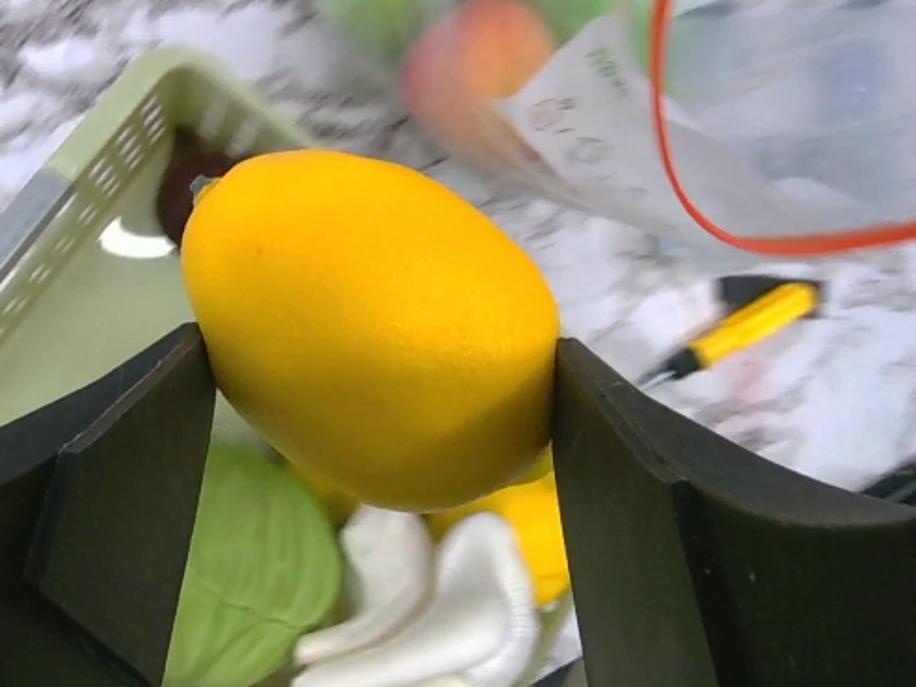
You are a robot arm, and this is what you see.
breadth of the small yellow fruit at pixel (377, 321): 8 centimeters.
distance from camera to the small yellow fruit at pixel (377, 321): 12 centimeters.
depth of the green cabbage at pixel (265, 561): 25 centimeters.
